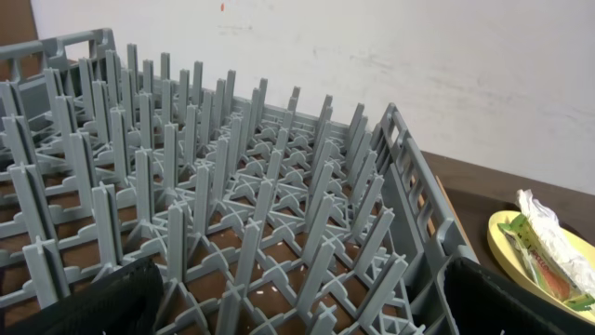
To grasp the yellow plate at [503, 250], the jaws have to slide right.
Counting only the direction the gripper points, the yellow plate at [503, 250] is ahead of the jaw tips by 0.221 meters.
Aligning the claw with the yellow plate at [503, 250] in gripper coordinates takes 0.255 meters right and 0.186 meters down.
